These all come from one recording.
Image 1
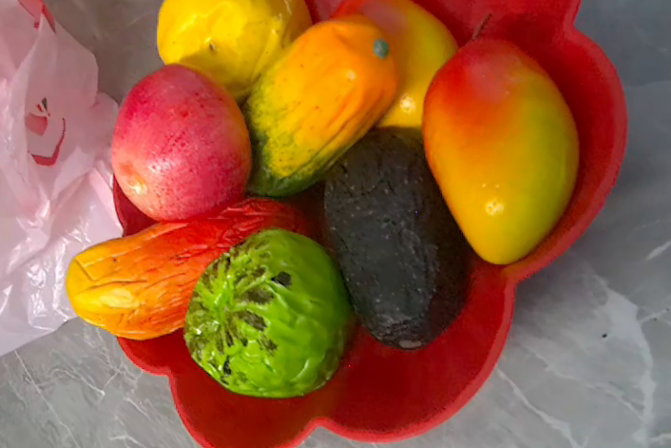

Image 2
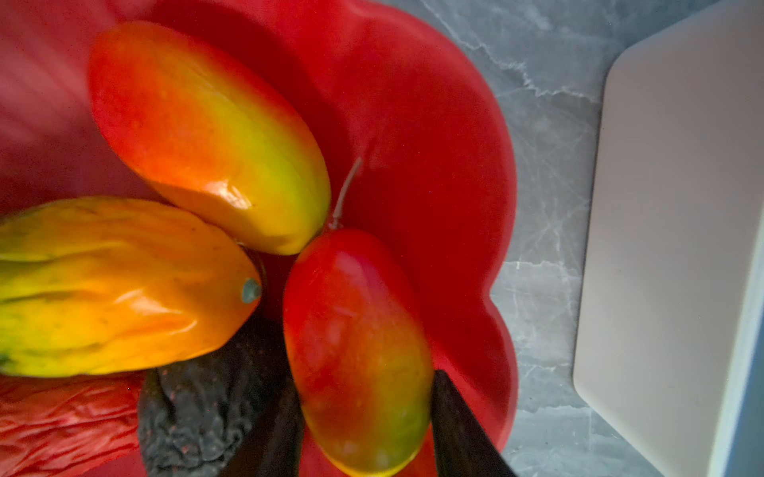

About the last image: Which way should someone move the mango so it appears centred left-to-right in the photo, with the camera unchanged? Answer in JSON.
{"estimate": "right"}
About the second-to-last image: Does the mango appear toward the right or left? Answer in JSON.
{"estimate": "right"}
